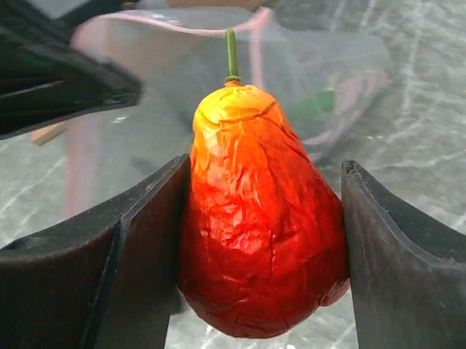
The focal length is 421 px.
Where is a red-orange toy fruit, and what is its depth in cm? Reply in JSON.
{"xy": [261, 251], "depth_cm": 11.1}
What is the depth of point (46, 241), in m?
0.075
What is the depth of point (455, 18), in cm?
49.9
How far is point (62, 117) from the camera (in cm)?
22.1
